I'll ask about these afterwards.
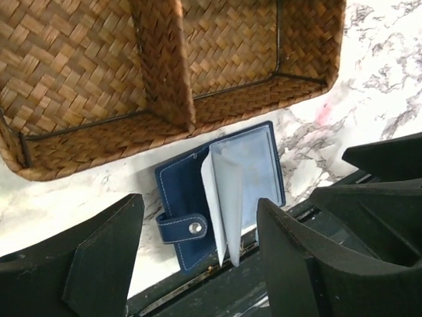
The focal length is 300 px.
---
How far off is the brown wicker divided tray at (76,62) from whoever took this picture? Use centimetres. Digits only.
22.3
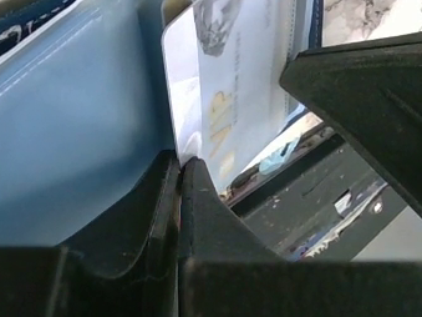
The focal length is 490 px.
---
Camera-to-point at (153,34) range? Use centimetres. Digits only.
12.3
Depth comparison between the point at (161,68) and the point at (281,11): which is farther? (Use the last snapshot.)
point at (281,11)
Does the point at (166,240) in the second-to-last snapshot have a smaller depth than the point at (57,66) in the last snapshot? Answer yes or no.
No.
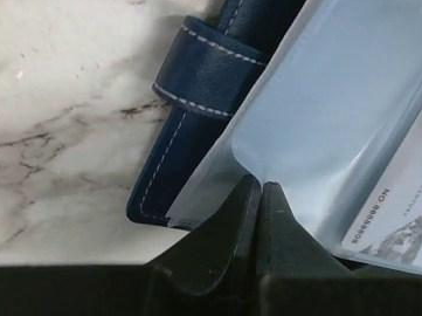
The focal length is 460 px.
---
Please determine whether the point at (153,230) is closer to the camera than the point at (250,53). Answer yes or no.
No.
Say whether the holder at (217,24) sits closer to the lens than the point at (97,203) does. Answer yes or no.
Yes.
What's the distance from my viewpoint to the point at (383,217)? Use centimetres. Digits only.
16.7
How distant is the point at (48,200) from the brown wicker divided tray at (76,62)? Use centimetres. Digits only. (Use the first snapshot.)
10.7
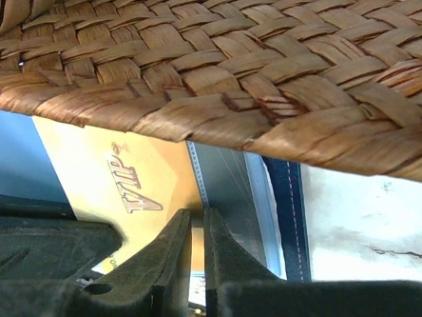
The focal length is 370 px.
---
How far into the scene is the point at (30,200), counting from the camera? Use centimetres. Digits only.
16.5
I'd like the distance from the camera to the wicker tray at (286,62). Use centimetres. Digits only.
6.6
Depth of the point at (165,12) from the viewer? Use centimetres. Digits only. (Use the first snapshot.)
18.4
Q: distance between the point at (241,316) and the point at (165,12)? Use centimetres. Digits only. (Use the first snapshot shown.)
32.6
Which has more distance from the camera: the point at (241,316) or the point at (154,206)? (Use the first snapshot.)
point at (241,316)
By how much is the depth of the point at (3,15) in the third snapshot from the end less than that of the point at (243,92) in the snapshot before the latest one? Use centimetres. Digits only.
2.3
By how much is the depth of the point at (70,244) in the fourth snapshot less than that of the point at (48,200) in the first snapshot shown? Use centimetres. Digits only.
8.1
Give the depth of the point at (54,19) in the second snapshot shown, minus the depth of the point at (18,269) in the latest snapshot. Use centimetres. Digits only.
-4.1
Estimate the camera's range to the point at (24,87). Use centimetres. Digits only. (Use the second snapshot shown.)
10.5
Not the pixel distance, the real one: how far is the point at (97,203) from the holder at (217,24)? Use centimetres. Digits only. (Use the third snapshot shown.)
6.4
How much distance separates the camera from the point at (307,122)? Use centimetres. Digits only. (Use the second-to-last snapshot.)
13.6
